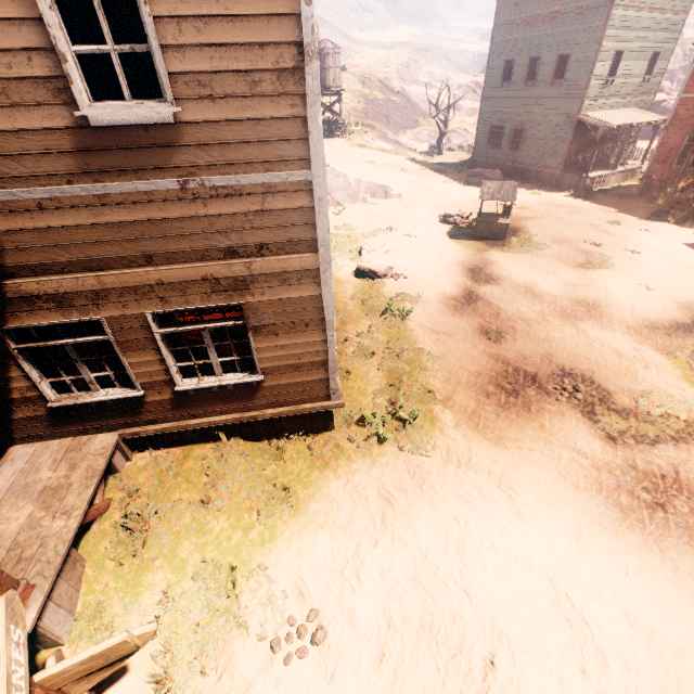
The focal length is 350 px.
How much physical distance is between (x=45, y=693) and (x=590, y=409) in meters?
9.22

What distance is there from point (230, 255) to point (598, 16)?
2694 cm

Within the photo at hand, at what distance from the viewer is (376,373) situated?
890 cm

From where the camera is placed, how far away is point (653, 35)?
68.6 feet

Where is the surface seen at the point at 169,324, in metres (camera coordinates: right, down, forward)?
(-2.74, -0.34, 5.36)

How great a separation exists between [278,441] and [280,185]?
4.97 metres

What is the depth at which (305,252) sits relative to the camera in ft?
16.2

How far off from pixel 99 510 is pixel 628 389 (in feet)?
36.2

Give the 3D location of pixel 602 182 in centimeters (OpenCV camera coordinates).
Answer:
(1683, -1083, 2288)

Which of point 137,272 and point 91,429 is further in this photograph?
point 91,429

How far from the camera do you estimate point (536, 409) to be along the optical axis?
7758 mm

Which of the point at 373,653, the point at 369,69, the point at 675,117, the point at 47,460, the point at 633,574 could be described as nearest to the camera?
the point at 373,653

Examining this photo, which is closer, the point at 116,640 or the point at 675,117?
the point at 116,640

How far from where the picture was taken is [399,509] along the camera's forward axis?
19.7 feet

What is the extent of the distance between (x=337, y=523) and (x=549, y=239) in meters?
15.8

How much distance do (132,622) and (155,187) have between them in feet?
19.1

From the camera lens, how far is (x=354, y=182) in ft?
71.1

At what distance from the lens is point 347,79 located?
47156 mm

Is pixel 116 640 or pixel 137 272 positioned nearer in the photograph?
pixel 116 640

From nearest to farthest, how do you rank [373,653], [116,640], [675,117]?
[116,640], [373,653], [675,117]

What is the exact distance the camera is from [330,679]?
432cm

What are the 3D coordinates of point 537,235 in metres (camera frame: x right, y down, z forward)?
(8.87, -5.18, 16.17)

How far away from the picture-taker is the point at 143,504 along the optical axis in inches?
232
